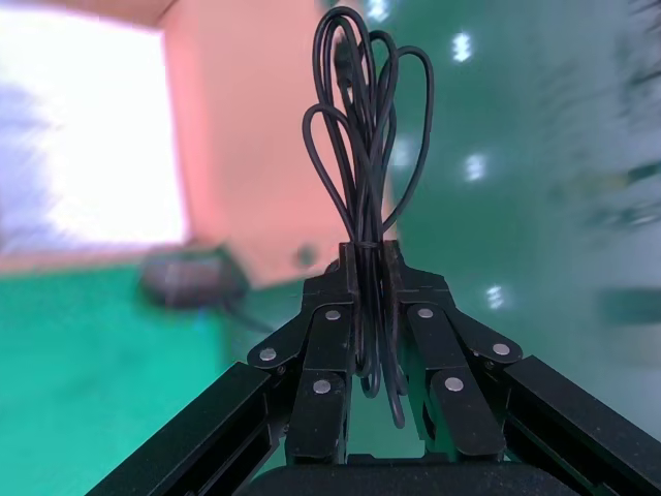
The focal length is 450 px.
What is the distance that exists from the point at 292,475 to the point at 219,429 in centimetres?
2.1

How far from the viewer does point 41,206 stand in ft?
1.026

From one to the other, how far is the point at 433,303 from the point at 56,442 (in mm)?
312

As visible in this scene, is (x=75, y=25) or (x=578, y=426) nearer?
(x=578, y=426)

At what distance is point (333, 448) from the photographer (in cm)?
7.3

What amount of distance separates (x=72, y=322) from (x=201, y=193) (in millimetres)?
139

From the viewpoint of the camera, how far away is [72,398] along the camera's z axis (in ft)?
1.048

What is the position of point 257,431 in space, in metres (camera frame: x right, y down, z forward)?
(-0.015, 0.037, 0.092)

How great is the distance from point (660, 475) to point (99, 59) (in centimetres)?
40.1

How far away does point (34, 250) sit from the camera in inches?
12.12

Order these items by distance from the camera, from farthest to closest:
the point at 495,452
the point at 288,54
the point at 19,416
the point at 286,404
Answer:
1. the point at 288,54
2. the point at 19,416
3. the point at 286,404
4. the point at 495,452

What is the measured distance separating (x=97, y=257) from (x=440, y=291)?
290 millimetres

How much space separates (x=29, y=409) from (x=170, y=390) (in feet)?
0.307

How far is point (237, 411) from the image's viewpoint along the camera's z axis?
8.4 cm

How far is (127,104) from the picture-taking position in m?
0.356

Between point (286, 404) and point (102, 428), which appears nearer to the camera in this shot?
point (286, 404)

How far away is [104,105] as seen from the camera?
345 mm

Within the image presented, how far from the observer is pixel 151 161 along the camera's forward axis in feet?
1.191

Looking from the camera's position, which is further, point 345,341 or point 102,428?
point 102,428

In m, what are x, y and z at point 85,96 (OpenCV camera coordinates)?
(-0.181, -0.112, 0.336)

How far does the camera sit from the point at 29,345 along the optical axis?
1.009 ft

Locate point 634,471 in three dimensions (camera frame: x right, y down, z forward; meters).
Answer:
(0.047, 0.035, 0.067)

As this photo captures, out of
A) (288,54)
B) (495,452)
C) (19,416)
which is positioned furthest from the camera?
(288,54)
